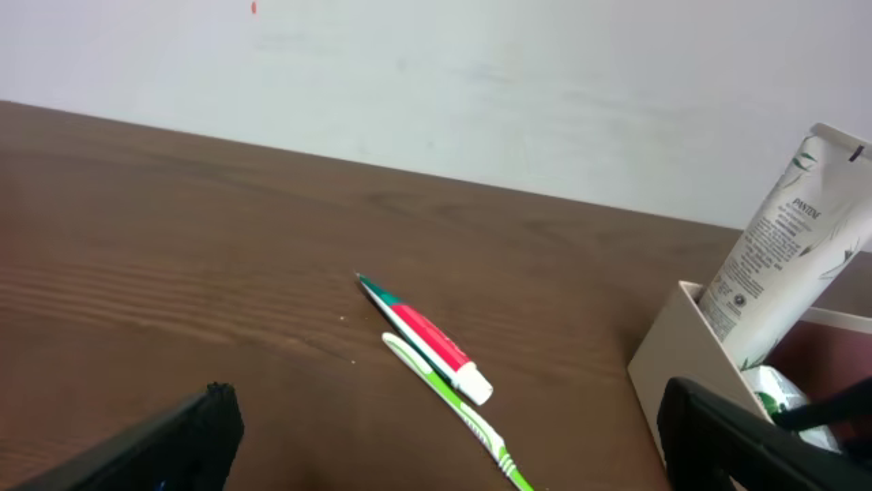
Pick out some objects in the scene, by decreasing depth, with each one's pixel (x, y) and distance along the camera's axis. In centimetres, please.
red toothpaste tube: [427, 338]; 32.3 cm
white box: [679, 343]; 29.7 cm
green toothbrush: [491, 439]; 27.4 cm
white Pantene tube: [816, 217]; 24.4 cm

